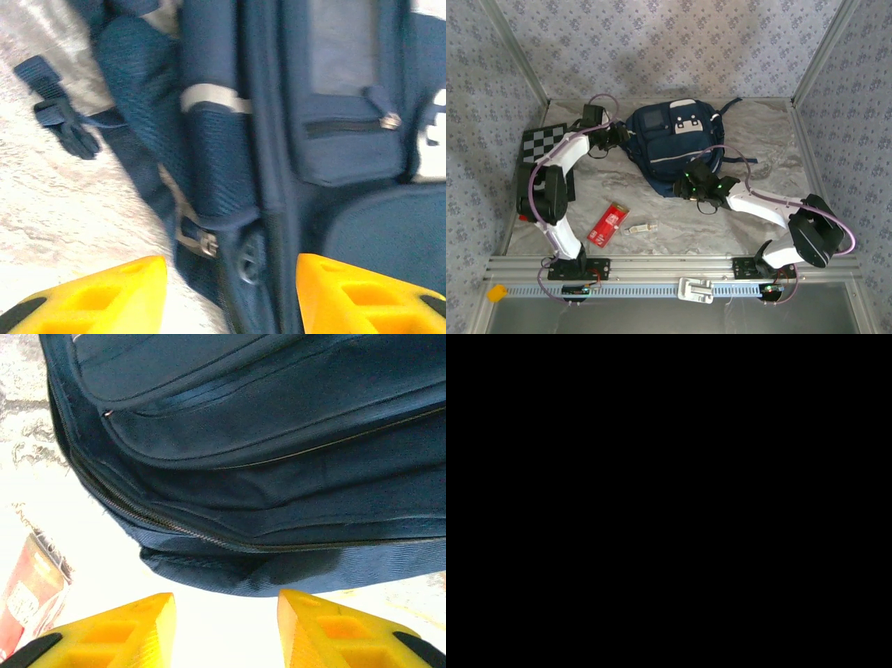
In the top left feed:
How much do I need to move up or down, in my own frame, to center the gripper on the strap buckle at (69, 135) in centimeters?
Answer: up by 2.3 centimeters
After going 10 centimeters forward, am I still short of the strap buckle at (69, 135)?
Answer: no
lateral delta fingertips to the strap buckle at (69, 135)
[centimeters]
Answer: left by 8.8 centimeters
